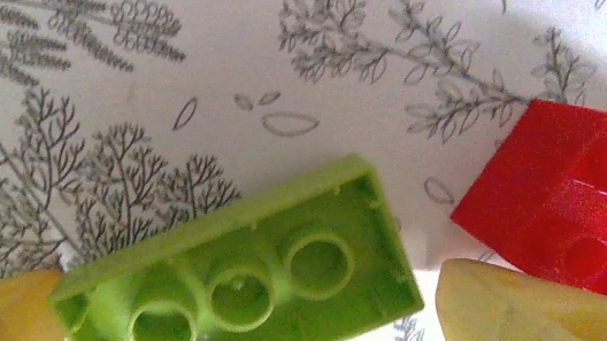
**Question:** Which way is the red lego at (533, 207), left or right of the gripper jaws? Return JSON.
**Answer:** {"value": "right"}

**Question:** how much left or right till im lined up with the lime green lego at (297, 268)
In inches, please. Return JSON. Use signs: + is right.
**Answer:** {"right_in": 0.4}

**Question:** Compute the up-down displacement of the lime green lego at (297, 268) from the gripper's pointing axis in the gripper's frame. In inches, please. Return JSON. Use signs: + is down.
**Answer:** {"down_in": -0.2}

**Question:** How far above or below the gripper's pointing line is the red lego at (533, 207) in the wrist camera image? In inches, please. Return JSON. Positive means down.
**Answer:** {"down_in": -0.9}

